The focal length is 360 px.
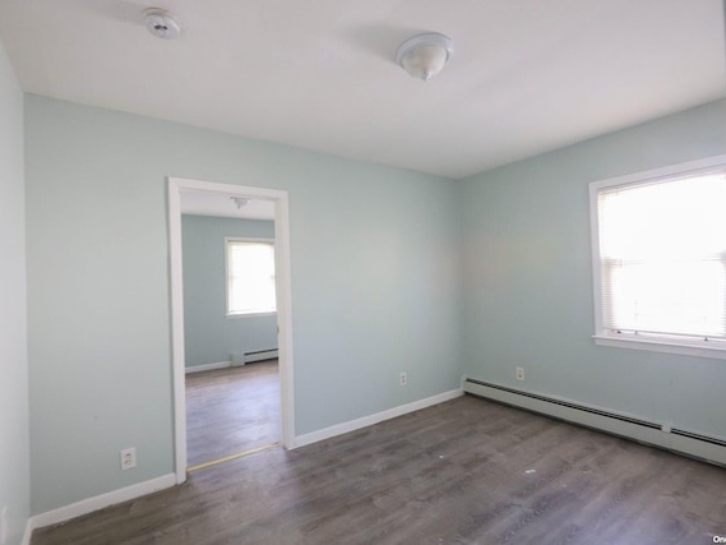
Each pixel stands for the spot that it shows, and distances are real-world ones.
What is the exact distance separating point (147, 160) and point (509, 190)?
132 inches

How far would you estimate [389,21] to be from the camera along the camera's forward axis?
164 cm

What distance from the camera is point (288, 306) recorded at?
305 centimetres

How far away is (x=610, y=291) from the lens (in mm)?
3123

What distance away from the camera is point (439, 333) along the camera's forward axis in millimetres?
4087

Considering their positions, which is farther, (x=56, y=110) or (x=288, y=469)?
(x=288, y=469)

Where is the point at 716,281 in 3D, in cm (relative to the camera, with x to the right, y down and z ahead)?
(254, 7, 257)

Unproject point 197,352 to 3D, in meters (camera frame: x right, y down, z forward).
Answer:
(-2.68, 1.30, 5.75)

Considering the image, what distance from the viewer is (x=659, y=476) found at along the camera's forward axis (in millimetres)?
2431

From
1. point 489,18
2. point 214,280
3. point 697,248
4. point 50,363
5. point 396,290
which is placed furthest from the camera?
point 214,280

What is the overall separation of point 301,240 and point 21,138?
186cm

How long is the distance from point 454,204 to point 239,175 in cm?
257

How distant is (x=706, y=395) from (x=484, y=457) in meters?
1.66

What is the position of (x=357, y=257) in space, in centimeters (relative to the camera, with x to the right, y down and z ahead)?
(-5, -15, 347)

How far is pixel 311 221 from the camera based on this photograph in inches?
126

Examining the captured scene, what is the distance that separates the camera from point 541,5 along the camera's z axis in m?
1.55

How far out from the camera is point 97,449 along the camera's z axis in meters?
2.25

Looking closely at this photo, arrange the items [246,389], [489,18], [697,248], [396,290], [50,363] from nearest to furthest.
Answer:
[489,18] < [50,363] < [697,248] < [396,290] < [246,389]

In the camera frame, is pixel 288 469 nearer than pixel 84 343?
No

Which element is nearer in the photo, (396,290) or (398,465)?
(398,465)

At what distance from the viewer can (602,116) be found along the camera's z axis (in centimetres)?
271

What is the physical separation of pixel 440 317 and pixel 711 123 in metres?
2.73

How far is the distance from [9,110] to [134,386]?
1716 mm
